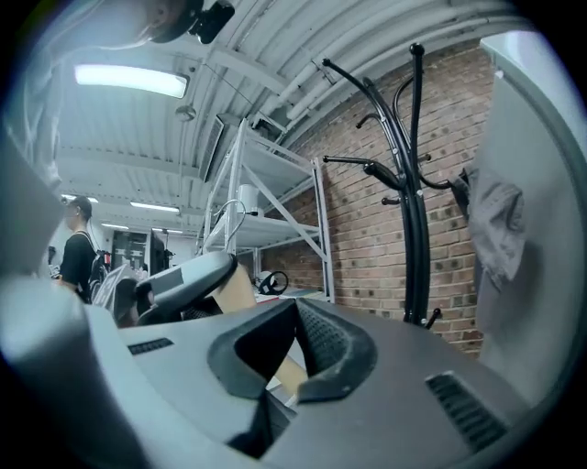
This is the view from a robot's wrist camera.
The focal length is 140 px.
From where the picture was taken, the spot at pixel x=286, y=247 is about one thousand three hundred eighteen millimetres away.
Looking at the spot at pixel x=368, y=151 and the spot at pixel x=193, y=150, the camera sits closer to the spot at pixel x=368, y=151.
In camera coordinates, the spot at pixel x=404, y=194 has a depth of two hundred thirty-five millimetres.
